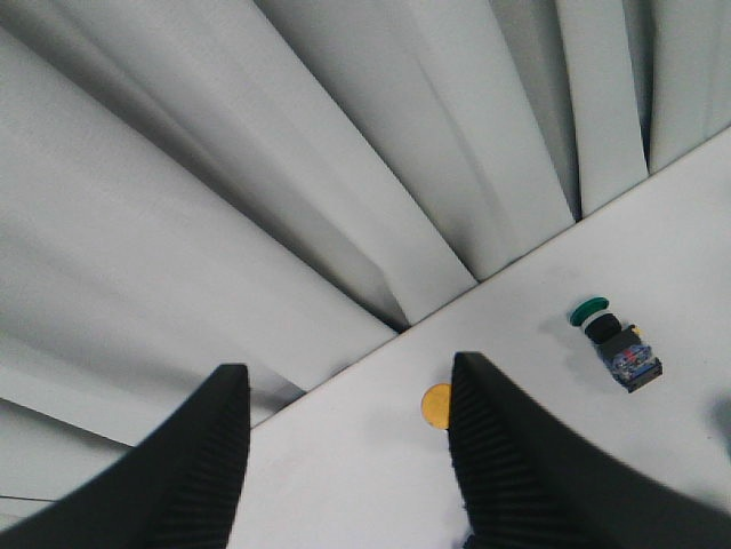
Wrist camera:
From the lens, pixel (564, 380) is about 0.520 m away.
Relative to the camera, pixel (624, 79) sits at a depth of 0.448 m.
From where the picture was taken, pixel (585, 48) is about 0.399 m away.
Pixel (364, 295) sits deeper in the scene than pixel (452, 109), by 0.174 m.
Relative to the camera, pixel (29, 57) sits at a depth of 0.289 m.
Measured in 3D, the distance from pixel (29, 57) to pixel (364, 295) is 0.364 m.
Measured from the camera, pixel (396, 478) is 0.549 m away.
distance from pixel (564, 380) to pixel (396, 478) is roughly 0.187 m
